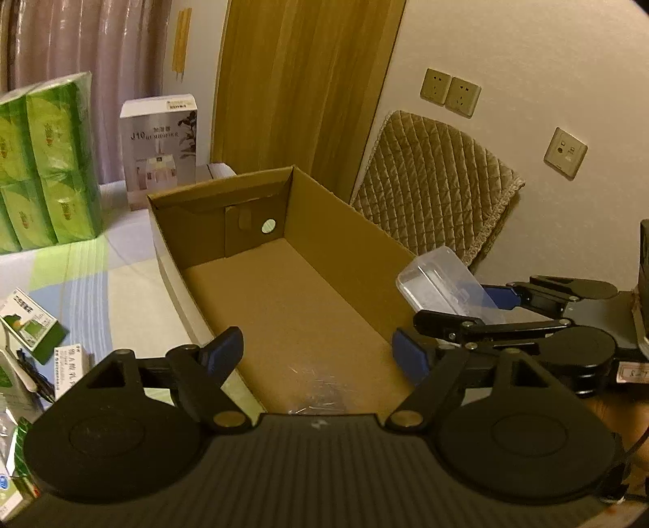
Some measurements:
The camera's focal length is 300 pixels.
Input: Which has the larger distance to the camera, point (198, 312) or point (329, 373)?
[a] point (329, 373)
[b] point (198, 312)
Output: a
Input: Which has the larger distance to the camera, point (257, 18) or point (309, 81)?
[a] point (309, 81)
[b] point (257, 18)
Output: a
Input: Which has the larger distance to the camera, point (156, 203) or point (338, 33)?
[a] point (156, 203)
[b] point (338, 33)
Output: b
